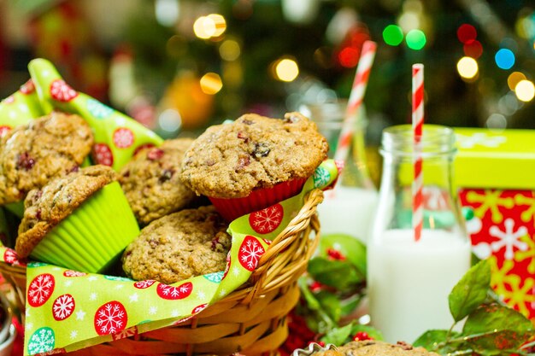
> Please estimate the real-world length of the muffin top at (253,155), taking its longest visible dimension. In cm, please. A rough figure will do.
I make the muffin top at (253,155) about 8 cm.
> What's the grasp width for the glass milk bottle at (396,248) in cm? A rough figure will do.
My estimate is 6 cm.
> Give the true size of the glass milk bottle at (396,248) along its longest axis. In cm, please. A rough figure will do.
I'd guess 14 cm.
